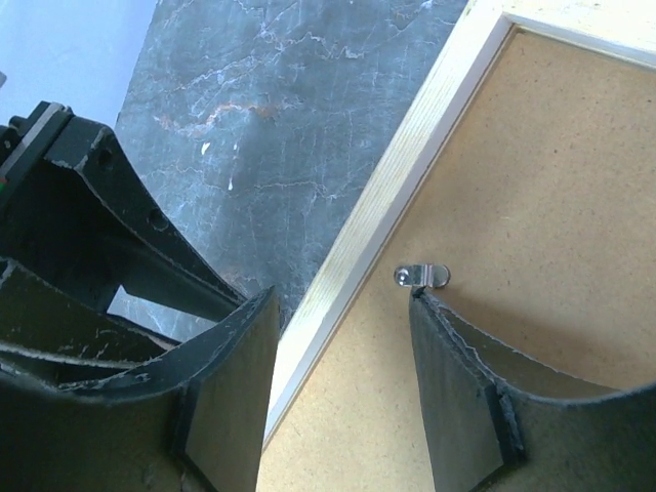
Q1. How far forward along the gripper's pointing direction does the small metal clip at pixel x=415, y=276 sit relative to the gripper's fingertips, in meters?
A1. Roughly 0.009 meters ahead of the tips.

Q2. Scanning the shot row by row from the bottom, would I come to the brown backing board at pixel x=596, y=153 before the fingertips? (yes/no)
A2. No.

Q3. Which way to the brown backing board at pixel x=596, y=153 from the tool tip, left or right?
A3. For the brown backing board at pixel x=596, y=153, it's right.

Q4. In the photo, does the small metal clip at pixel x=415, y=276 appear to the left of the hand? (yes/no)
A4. No

